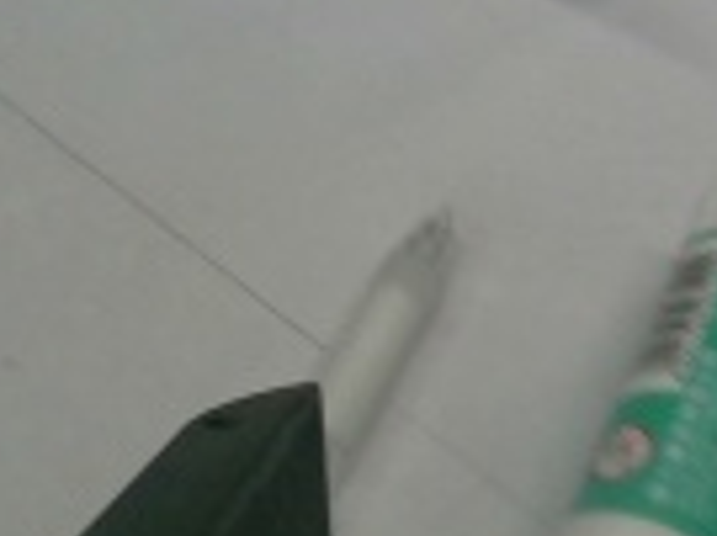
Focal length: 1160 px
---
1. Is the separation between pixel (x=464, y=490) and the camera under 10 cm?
No.
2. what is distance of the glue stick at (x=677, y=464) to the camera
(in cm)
Approx. 15.1 cm.
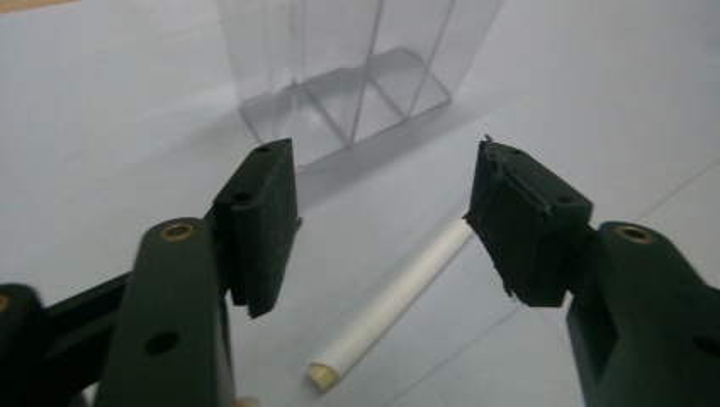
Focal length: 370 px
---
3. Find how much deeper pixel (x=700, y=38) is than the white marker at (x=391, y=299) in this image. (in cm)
Approx. 15.3 cm.
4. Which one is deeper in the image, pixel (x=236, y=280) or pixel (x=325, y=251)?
Pixel (x=325, y=251).
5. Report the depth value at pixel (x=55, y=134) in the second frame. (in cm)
Approx. 18.6 cm.
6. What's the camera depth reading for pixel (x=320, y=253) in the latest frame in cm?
Approx. 17.7 cm.
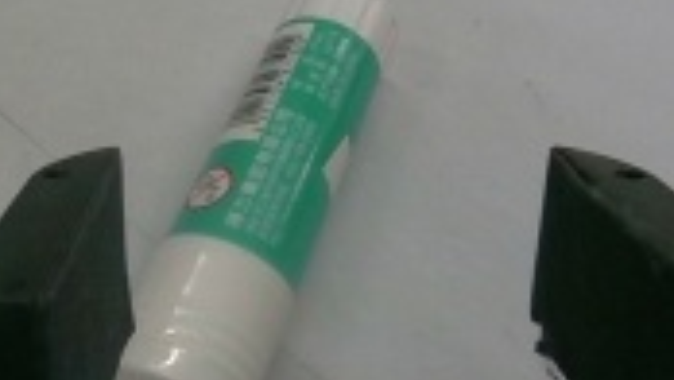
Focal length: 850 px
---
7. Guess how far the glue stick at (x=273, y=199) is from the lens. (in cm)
Approx. 14.6 cm.
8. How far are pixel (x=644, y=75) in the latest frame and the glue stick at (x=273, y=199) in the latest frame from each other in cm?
Approx. 10.5 cm.
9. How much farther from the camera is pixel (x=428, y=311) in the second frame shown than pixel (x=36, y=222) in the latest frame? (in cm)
9.4 cm.
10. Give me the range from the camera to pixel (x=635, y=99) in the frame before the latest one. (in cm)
Approx. 26.6 cm.
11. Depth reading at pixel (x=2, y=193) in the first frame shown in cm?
Approx. 24.4 cm.
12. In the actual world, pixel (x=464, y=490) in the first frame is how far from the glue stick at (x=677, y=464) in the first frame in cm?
Approx. 4.2 cm.
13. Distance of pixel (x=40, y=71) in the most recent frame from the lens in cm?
Approx. 19.1 cm.
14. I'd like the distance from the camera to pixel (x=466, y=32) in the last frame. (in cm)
Approx. 20.7 cm.
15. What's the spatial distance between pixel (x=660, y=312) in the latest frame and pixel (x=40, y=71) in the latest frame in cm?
Approx. 15.5 cm.
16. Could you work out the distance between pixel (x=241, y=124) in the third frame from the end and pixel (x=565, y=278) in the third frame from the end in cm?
Approx. 7.8 cm.
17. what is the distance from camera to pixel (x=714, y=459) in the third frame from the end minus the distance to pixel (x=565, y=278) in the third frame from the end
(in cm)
Approx. -5.7 cm.
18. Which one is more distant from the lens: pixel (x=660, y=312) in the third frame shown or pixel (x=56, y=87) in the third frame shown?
Pixel (x=56, y=87) in the third frame shown.
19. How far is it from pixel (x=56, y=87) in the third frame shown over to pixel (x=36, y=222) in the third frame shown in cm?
Approx. 12.0 cm.
